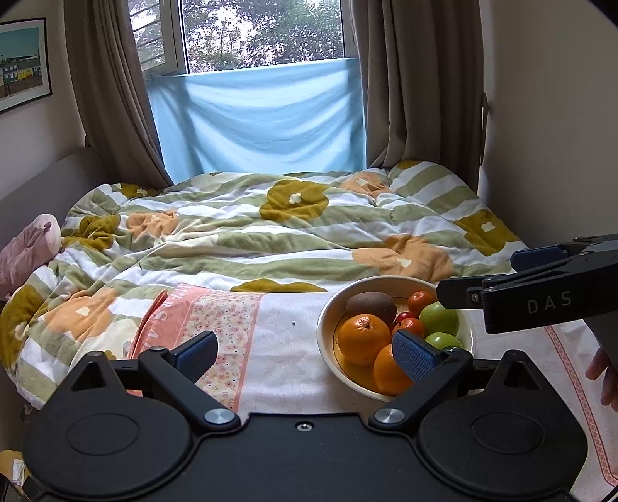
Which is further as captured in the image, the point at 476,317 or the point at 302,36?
the point at 302,36

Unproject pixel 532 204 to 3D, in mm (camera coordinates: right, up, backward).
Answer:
(916, 257, -869)

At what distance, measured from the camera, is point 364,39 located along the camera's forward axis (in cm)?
94.0

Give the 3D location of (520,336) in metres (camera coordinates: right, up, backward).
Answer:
(0.314, -0.100, -0.324)

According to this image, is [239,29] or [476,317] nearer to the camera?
[476,317]

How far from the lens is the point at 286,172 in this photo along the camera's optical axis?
4.997 feet

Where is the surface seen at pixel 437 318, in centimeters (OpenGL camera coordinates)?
(15.9, -6.0, -31.5)

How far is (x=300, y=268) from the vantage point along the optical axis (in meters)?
0.767

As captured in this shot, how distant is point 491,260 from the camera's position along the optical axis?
0.717 meters

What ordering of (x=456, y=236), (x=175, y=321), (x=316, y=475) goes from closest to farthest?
(x=316, y=475), (x=175, y=321), (x=456, y=236)

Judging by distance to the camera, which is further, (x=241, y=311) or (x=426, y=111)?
(x=426, y=111)

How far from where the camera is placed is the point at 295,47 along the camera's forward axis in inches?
45.65

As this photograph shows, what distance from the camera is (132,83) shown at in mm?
1068

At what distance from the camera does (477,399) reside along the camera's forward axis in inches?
2.42

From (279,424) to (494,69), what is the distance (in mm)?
1538

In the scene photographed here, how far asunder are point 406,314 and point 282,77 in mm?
1389

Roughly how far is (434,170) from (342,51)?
795 mm

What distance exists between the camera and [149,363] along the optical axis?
0.273 ft

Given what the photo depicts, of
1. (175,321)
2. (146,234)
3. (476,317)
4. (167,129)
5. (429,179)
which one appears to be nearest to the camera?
(476,317)

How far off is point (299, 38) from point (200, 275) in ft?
4.169

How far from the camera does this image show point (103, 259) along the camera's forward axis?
0.864 m

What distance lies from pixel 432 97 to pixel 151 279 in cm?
133.3

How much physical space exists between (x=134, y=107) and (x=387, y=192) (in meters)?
1.329
